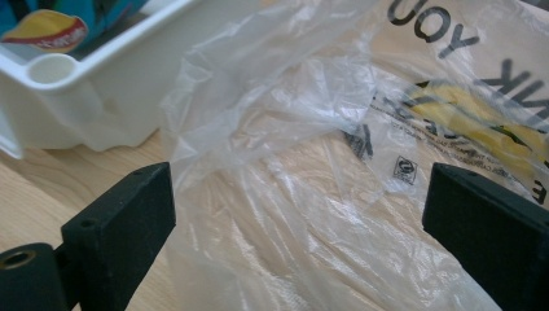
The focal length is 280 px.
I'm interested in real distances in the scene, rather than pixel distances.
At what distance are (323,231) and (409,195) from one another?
0.07 metres

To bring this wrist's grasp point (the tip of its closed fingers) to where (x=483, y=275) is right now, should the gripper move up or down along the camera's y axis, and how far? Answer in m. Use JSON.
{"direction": "down", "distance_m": 0.025}

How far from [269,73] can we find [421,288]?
15.5 centimetres

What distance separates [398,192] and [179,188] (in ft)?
0.46

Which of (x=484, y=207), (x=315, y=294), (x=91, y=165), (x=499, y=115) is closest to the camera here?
(x=484, y=207)

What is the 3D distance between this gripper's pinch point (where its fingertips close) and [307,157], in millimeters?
80

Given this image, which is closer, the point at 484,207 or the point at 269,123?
the point at 484,207

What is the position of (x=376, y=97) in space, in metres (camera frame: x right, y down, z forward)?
(0.082, -0.046, 0.225)

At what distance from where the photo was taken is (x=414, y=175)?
19.5cm

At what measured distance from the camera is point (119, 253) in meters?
0.06

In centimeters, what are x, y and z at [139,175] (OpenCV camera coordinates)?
(-3.9, 0.6, 8.1)

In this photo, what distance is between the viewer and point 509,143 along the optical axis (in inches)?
7.83

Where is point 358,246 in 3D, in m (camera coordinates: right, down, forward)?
(0.049, 0.054, 0.165)

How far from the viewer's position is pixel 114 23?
19.5 centimetres

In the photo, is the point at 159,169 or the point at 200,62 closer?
the point at 159,169

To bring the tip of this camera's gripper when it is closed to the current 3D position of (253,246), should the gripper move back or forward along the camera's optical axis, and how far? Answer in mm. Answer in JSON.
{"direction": "forward", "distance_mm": 43}

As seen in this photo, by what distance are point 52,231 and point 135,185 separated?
116mm

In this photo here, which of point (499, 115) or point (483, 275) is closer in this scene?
point (483, 275)

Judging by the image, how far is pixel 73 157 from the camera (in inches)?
6.80

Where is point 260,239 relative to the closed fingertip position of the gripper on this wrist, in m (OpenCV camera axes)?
(-0.016, 0.041, 0.046)

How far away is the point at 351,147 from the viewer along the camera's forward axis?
0.659 feet

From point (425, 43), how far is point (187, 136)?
0.693 ft

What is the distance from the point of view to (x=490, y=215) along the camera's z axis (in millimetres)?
69

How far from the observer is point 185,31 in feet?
0.51

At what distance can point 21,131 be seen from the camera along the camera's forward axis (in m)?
0.14

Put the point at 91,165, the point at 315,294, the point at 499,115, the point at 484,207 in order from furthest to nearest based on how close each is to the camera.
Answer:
1. the point at 499,115
2. the point at 91,165
3. the point at 315,294
4. the point at 484,207

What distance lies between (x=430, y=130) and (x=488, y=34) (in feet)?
0.28
